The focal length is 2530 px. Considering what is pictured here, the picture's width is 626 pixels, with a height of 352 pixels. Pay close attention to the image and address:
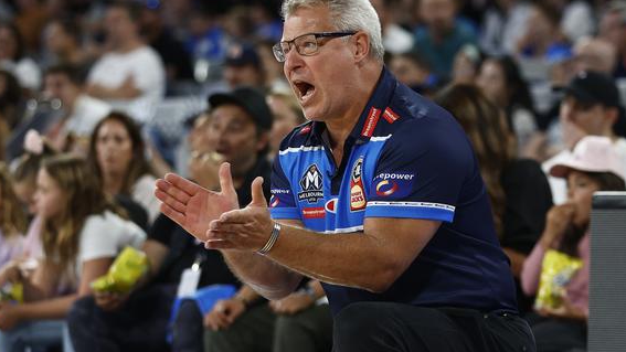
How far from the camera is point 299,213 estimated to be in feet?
27.2

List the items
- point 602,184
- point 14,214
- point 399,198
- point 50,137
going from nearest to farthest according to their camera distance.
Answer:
point 399,198 → point 602,184 → point 14,214 → point 50,137

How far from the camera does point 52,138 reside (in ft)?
61.3

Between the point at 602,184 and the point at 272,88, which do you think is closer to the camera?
the point at 602,184

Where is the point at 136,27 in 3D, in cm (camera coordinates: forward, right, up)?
(2232, -156, 132)

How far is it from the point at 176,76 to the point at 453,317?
16.5 metres

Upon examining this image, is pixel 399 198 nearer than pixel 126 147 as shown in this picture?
Yes

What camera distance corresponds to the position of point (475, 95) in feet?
38.8

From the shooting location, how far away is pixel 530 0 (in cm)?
2359

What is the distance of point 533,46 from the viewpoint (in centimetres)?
2180

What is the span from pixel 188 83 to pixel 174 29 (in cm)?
521

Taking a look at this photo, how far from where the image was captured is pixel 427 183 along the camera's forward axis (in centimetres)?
738

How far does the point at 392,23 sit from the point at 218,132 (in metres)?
9.14

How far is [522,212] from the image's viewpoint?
37.7 ft

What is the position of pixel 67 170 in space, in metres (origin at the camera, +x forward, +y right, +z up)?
(13.13, -1.27, 0.03)

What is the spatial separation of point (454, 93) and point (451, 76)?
22.2 feet

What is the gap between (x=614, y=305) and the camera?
7.73 metres

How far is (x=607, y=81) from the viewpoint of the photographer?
1314 cm

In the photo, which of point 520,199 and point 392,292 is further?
point 520,199

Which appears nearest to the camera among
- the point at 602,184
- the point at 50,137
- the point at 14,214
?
the point at 602,184

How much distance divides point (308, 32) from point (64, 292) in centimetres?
566

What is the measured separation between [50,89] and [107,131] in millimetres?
5301

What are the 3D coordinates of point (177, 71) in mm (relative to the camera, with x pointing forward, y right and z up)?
(23986, -1289, 996)
